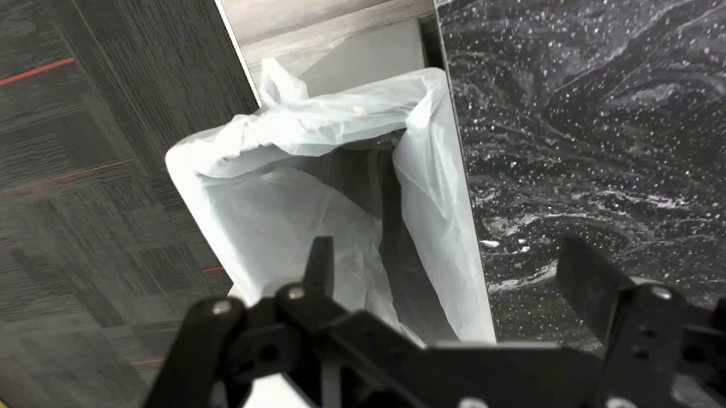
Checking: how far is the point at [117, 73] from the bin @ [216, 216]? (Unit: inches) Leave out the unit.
41.2

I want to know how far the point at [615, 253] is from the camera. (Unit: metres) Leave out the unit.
0.296

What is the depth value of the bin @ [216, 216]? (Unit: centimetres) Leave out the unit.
44.1

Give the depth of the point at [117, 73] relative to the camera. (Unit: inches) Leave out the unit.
48.1

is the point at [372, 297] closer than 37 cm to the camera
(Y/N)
N

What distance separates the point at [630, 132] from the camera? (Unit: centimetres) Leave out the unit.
25.1

